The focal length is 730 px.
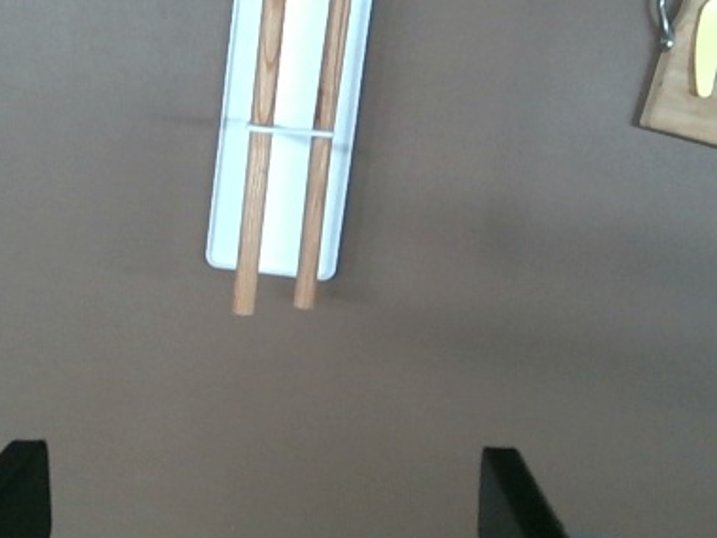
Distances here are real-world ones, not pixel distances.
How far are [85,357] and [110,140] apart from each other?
18.2 cm

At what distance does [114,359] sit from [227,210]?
161 mm

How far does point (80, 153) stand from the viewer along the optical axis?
564mm

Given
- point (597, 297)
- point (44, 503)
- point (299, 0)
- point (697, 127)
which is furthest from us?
point (597, 297)

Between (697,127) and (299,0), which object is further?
(697,127)

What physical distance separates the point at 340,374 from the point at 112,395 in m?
0.192

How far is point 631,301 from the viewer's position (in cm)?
63.0

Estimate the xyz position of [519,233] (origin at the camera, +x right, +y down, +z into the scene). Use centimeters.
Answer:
(13.1, -3.0, 60.9)

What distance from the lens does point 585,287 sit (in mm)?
624

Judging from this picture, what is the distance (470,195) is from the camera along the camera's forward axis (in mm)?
599

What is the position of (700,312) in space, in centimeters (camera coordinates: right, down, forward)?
(28.7, 3.5, 63.7)

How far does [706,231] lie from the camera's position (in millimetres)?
621

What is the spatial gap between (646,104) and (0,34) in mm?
512

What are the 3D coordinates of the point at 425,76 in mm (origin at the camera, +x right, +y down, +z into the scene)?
(53, -153, 574)

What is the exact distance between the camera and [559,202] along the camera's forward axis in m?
0.606

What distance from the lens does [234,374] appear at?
616mm

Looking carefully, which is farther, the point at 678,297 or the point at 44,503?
the point at 678,297

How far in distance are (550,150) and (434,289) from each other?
14.7 centimetres

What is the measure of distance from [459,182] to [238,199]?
178 mm

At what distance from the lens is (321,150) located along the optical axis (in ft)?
1.605

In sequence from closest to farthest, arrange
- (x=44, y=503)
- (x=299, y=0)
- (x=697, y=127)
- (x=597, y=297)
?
(x=44, y=503) < (x=299, y=0) < (x=697, y=127) < (x=597, y=297)

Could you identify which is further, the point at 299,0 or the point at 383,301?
the point at 383,301

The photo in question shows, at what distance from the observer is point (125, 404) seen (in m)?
0.613
